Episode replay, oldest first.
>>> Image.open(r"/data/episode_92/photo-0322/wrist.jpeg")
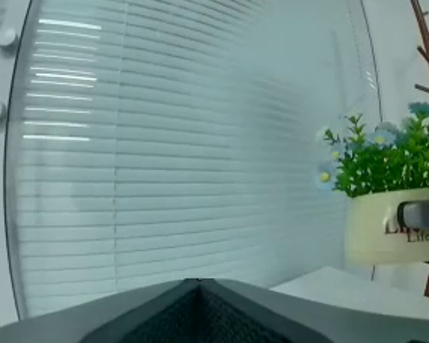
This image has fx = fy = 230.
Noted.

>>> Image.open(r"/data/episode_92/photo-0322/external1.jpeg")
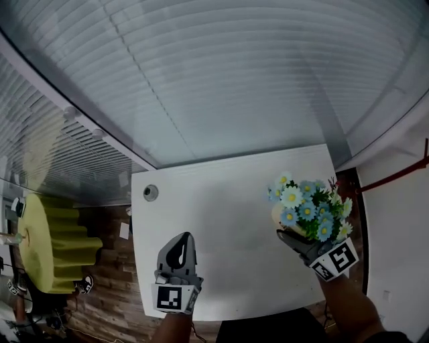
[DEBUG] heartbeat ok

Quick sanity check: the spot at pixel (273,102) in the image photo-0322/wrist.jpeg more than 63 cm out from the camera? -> No
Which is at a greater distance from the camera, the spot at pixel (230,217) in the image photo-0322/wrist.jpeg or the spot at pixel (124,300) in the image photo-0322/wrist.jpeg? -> The spot at pixel (230,217) in the image photo-0322/wrist.jpeg
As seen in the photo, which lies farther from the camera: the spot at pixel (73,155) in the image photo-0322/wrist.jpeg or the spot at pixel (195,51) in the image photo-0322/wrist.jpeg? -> The spot at pixel (195,51) in the image photo-0322/wrist.jpeg
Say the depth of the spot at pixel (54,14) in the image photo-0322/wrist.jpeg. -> 24.4 cm
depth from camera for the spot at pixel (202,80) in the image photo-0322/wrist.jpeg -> 38.5 cm
